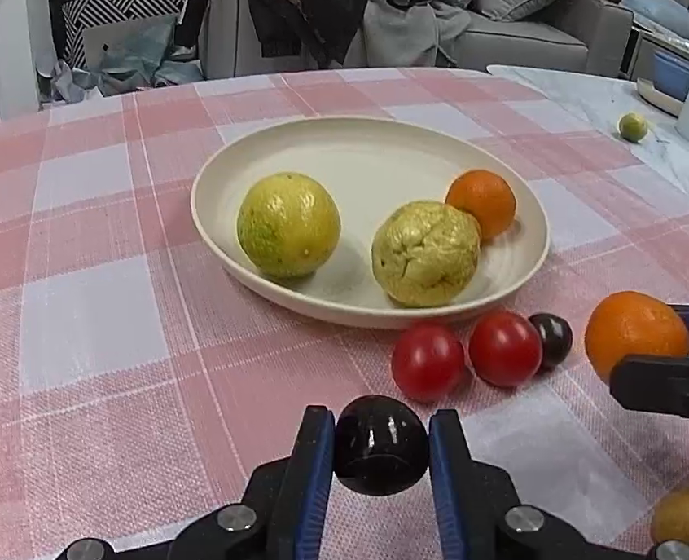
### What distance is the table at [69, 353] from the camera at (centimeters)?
19.9 centimeters

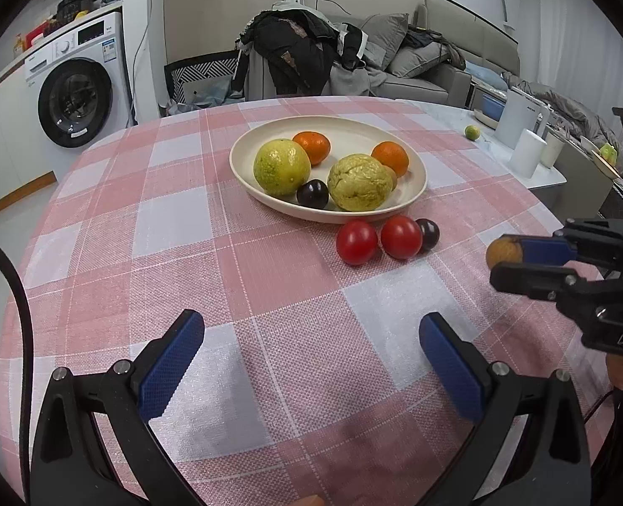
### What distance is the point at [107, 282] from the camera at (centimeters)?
15.3 centimeters

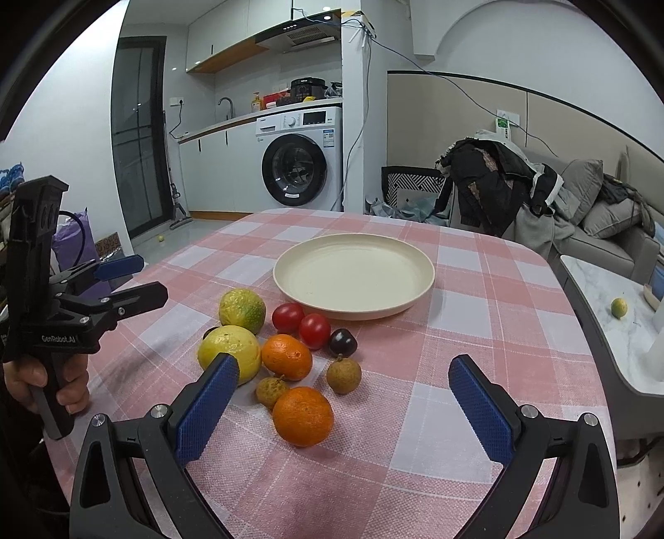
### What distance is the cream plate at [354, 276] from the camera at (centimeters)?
32.3 centimeters

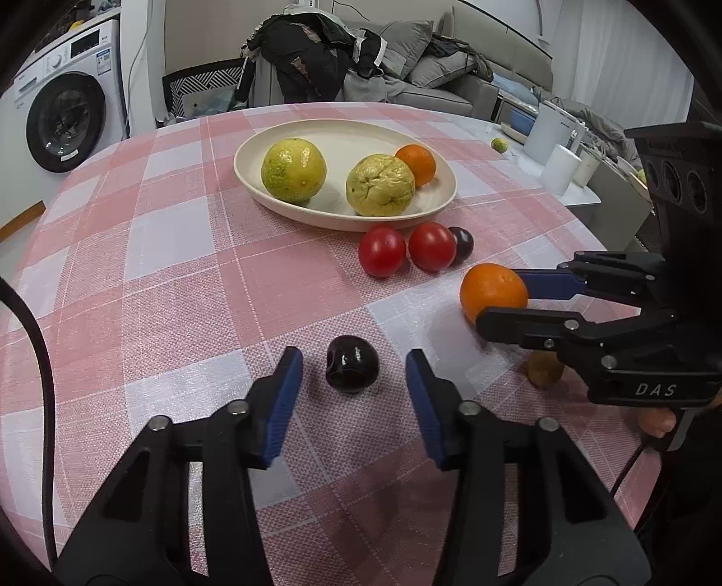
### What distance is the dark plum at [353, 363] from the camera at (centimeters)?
11.3 centimeters

